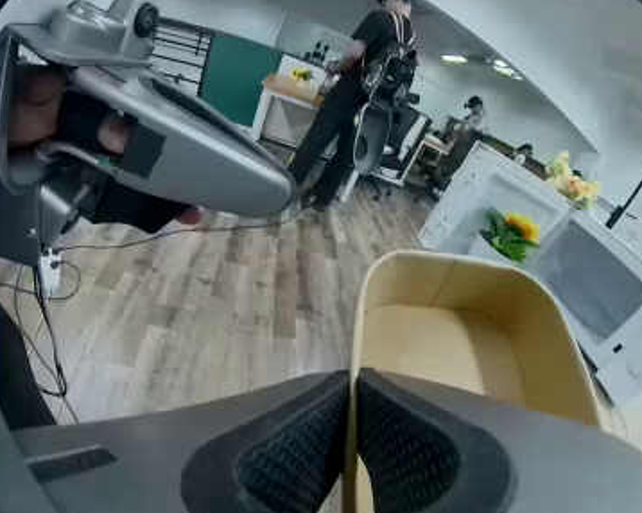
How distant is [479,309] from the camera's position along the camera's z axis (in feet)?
0.479

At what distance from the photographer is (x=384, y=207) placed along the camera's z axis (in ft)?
8.694

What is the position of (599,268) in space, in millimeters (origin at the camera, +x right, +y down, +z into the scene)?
(647, 39, 444)

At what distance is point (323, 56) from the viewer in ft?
10.575

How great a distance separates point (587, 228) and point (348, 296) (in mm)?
1166

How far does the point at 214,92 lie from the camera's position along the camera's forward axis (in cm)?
246.8

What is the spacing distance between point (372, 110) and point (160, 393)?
1.752 m

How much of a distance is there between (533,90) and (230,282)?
4.578 meters

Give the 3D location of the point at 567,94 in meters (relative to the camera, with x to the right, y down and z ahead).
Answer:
(3.467, -2.310, 2.538)

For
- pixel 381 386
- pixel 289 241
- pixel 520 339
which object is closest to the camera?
pixel 381 386

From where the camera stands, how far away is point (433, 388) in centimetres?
8.7

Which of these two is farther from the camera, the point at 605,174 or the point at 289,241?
the point at 605,174

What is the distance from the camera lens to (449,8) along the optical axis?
1.992 meters

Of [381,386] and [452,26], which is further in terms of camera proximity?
[452,26]

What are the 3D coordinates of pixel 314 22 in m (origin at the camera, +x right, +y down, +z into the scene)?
(-0.169, -3.107, 2.911)

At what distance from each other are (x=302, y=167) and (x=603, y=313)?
186.9cm

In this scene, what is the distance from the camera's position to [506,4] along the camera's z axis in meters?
1.871

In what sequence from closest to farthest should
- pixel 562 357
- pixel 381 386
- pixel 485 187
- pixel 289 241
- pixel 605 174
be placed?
pixel 381 386, pixel 562 357, pixel 485 187, pixel 289 241, pixel 605 174

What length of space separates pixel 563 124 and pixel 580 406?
18.210ft

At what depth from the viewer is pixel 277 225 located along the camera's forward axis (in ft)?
5.784

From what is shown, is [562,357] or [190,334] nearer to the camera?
[562,357]

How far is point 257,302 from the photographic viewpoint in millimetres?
1248

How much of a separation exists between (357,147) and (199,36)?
245.2cm
